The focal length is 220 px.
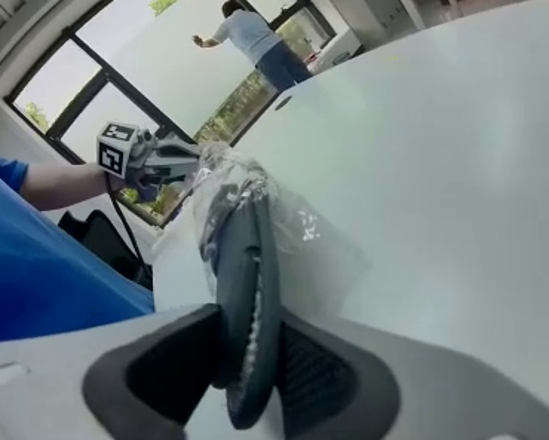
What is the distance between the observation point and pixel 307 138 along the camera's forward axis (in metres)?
0.32

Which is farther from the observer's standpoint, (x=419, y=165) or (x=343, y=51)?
(x=343, y=51)

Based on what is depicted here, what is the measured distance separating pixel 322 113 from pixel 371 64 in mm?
132

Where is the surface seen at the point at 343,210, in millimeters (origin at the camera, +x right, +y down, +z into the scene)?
(60, -8, 193)

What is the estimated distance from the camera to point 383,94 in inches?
9.79

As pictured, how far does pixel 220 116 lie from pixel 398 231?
2512 mm

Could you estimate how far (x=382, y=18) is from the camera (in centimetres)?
210.2

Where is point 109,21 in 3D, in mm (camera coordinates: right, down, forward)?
(-1668, -2044, 1408)

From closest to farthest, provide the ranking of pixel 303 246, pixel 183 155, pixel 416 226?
pixel 416 226 < pixel 303 246 < pixel 183 155

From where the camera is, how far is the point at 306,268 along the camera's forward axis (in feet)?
0.60

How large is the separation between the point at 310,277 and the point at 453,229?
104 mm

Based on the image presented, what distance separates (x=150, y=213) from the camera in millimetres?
2200

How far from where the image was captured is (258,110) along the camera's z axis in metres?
2.48

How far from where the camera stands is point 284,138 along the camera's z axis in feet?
1.26

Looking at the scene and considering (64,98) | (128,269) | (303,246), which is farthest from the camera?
(64,98)

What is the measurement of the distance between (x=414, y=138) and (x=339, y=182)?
0.265 feet

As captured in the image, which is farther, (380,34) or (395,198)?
(380,34)

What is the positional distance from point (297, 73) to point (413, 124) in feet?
7.70

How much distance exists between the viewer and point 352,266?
0.511ft

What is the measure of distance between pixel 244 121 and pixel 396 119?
2499 millimetres

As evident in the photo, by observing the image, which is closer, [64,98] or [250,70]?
[64,98]

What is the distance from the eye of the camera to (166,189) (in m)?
2.23

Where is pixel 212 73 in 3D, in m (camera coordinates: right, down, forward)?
(-0.651, -1.612, 2.096)
